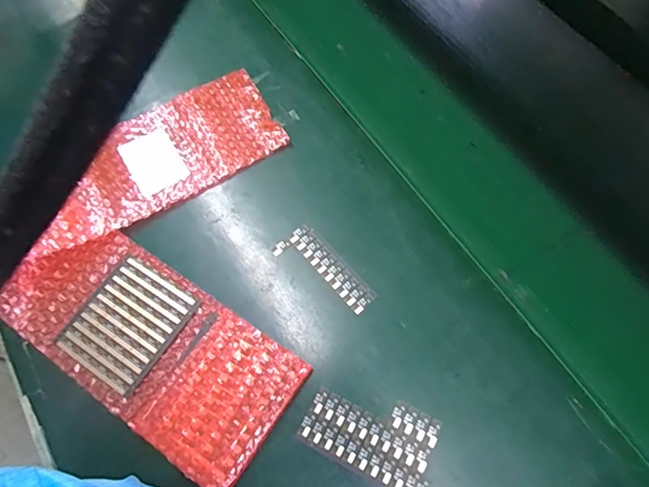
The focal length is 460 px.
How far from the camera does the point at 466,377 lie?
0.366m

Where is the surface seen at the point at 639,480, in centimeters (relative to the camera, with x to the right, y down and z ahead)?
(23.5, 17.7, 32.8)

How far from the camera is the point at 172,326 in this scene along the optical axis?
1.308 feet

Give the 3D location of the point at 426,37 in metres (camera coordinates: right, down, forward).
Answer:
(0.122, -0.246, 0.551)

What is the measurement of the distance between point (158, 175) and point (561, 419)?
42.1 centimetres

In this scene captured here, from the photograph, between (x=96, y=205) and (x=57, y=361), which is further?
(x=96, y=205)

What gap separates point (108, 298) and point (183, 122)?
194mm

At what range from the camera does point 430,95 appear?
1.626 feet

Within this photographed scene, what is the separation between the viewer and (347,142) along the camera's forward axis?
463 mm

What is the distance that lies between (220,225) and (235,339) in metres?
0.114

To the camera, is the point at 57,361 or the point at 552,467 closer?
the point at 552,467

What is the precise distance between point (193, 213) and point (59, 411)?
0.203 meters

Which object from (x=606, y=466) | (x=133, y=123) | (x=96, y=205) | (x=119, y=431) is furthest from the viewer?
(x=133, y=123)

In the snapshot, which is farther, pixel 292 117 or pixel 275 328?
pixel 292 117

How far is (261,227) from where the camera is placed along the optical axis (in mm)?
434

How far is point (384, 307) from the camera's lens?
1.291 ft

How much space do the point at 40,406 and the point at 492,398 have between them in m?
0.373

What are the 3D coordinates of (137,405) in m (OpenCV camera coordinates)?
(-0.153, 0.133, 0.374)

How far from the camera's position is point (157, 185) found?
1.489ft

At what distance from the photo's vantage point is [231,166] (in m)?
0.461

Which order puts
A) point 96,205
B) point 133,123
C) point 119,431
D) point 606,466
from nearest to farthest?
1. point 606,466
2. point 119,431
3. point 96,205
4. point 133,123

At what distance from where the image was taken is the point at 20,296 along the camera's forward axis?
41.5 centimetres

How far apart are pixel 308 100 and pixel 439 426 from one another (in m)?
0.345
